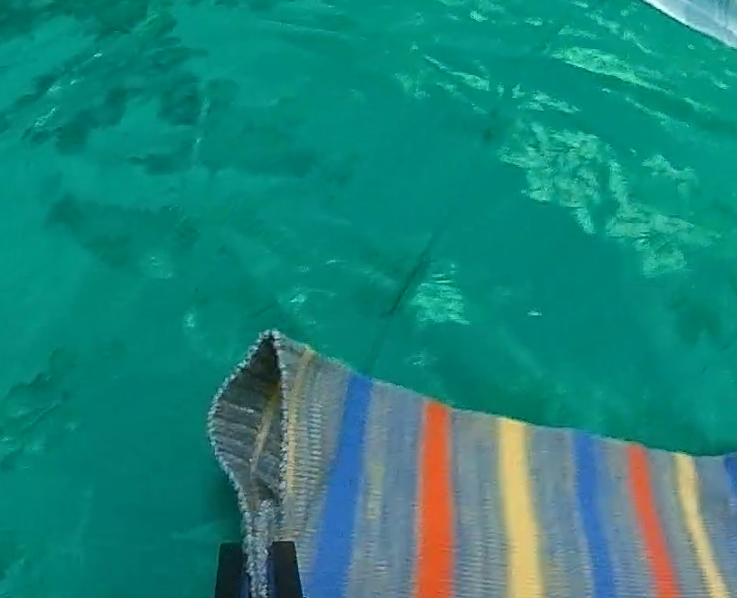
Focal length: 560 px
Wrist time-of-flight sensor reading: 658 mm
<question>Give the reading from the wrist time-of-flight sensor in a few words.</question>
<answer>658 mm</answer>
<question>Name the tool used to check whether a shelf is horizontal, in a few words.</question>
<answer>a spirit level</answer>
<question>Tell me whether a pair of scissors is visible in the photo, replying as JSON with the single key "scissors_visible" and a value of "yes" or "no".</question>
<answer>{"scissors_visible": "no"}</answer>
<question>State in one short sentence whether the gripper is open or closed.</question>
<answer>The gripper looks closed on the edge of the fabric.</answer>
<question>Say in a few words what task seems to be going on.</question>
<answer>handling a striped knitted cloth item</answer>
<question>Is distance camera to the point at (55,468) smaller than 20 centimeters? (yes/no)</question>
<answer>yes</answer>
